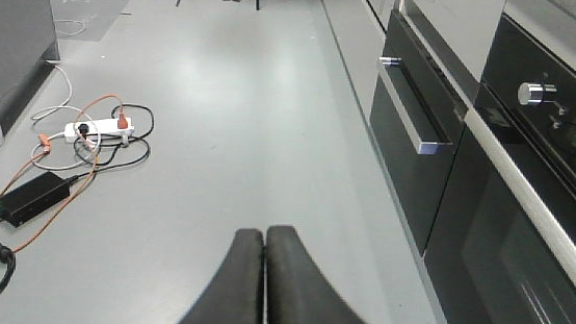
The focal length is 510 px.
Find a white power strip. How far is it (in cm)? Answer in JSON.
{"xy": [94, 127], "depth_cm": 172.4}
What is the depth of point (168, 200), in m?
1.494
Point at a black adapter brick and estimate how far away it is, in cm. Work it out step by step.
Pixel: (34, 197)
Endpoints: (24, 183), (40, 212)
Apparent size = sqrt((40 - 24)^2 + (212 - 183)^2) = 33 px
Actual size ≈ 9.5 cm
Depth = focal length * actual size / apparent size = 510 * 9.5 / 33 = 146.8 cm
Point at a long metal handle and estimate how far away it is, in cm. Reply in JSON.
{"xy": [403, 108], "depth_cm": 123.9}
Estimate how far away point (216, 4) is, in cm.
292.2
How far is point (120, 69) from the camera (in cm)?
218.1
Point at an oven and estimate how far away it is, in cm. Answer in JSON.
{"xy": [525, 249], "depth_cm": 77.8}
